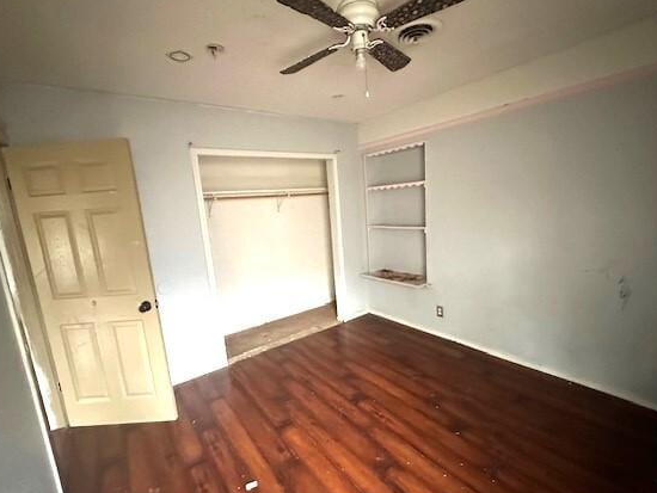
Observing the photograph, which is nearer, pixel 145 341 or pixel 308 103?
pixel 145 341

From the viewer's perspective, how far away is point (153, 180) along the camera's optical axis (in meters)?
2.54

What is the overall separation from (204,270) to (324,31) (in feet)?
6.90

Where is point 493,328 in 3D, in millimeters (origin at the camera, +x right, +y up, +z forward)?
(1517, -761, 2812)

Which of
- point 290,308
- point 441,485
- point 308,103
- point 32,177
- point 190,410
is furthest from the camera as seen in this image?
point 290,308

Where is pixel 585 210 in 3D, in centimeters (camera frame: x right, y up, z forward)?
(181, 25, 219)

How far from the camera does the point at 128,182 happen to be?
208 centimetres

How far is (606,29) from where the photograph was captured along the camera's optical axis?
191 cm

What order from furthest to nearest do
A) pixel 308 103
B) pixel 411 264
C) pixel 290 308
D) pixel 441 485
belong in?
pixel 290 308
pixel 411 264
pixel 308 103
pixel 441 485

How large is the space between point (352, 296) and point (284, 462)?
2.33 m

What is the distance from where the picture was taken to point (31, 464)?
4.42 ft

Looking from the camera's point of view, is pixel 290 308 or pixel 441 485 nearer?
pixel 441 485

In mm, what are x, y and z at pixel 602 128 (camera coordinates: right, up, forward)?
(1803, 774, 2065)

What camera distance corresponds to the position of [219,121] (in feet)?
9.23

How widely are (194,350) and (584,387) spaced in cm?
321

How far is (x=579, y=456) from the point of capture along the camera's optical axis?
1.69 metres

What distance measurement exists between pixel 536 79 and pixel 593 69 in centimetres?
32

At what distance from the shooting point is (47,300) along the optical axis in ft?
6.89

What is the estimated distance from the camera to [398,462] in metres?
1.73

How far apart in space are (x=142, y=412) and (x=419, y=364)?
229 cm

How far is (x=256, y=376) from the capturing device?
2.79m

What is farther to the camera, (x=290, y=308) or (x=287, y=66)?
(x=290, y=308)

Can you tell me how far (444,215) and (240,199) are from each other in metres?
2.30
